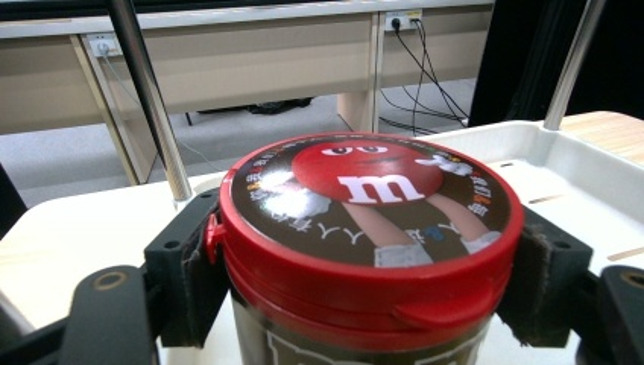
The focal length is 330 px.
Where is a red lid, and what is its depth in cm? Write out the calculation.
Position in the image: (374, 222)
Edges: (225, 233), (518, 233)
Apparent size = 518 - 225 = 293 px
Real size ≈ 5.8 cm
Distance = focal length · real size / apparent size = 330 · 5.8 / 293 = 6.5 cm
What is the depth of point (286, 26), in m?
1.429
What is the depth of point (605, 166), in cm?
25.3
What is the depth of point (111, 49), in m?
1.157
